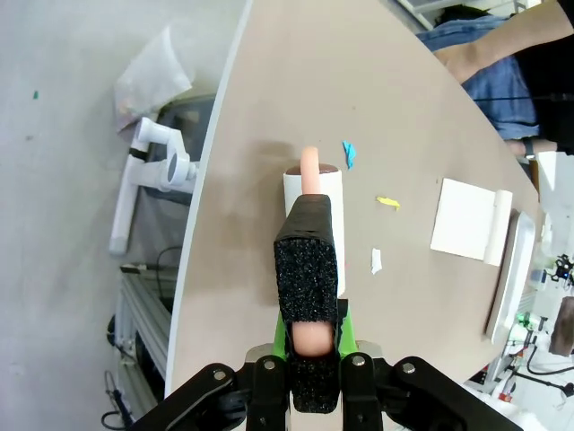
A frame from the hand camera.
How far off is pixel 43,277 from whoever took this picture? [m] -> About 0.786 m
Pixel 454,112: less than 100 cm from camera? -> Yes
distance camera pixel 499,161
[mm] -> About 590 mm
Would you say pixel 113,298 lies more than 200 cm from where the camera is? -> No
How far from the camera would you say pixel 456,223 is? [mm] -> About 418 mm
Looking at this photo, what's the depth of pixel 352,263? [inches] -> About 13.0 in
